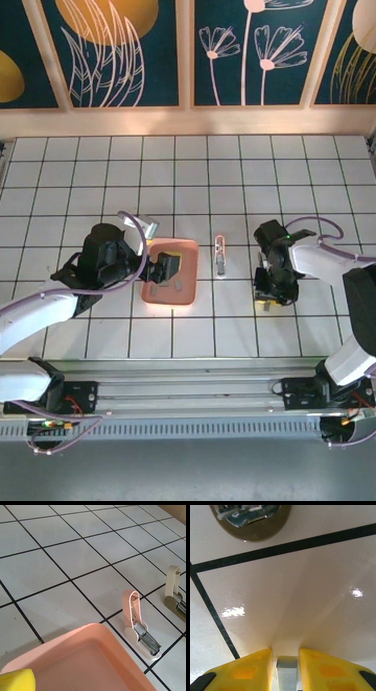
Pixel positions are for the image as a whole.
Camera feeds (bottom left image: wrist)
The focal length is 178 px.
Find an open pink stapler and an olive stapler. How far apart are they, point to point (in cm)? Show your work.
Open pink stapler: at (144, 635), depth ≈ 26.7 cm
Olive stapler: at (179, 601), depth ≈ 32.8 cm
Offset across the image ≈ 9.4 cm
Depth offset = 32.8 - 26.7 = 6.1 cm
Straight-line distance = √(offset across the image² + depth offset²) = √(9.4² + 6.1²) = 11.2 cm
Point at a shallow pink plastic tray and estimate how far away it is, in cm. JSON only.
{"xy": [88, 630], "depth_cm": 23.1}
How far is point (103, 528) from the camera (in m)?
0.454
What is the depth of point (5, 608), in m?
0.254
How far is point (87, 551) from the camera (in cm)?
37.9
